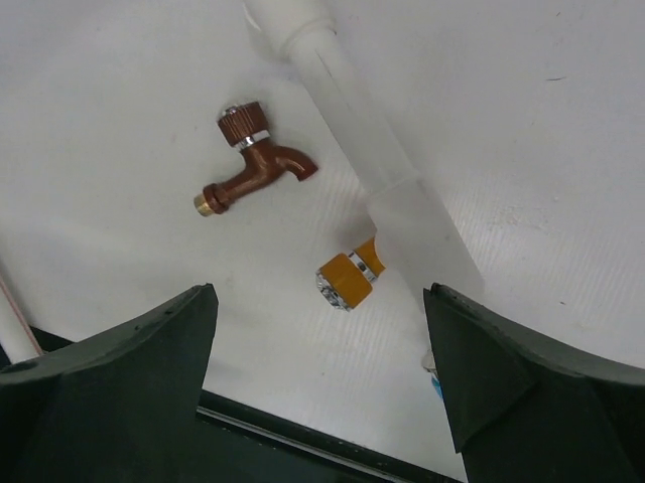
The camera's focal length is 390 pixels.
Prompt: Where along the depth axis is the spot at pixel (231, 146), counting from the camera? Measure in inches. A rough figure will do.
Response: Maybe 12 inches.

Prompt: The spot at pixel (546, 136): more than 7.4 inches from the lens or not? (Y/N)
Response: Y

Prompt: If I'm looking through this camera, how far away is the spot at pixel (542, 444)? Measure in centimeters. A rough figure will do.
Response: 7 centimeters or so.

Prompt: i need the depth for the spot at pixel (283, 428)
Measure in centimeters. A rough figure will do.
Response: It's about 37 centimeters away.

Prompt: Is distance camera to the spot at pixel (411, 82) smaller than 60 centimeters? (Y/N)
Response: Y

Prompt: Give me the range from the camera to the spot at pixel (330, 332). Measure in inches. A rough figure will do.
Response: 14 inches, roughly.

